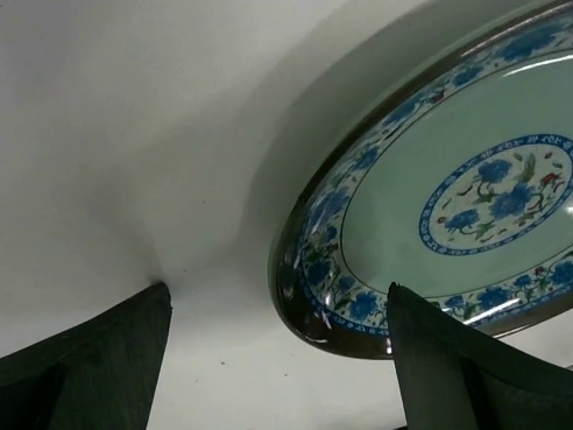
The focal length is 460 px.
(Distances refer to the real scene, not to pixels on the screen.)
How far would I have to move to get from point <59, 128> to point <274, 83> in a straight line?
The estimated distance from point <274, 83> to point <59, 128> is 46 mm.

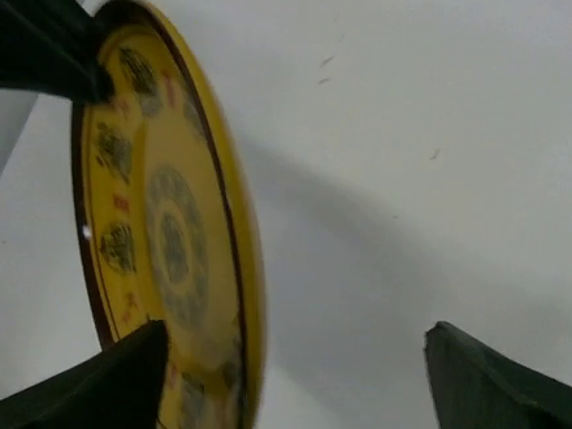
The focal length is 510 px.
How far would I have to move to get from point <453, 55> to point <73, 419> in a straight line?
The estimated distance from point <73, 419> to point <453, 55> is 353 mm.

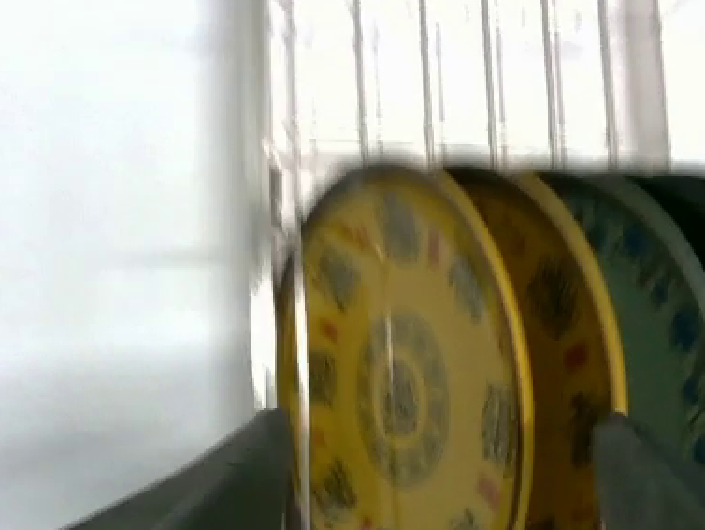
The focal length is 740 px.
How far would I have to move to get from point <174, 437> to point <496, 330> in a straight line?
The estimated distance from point <496, 330> to point <174, 437> is 165 mm.

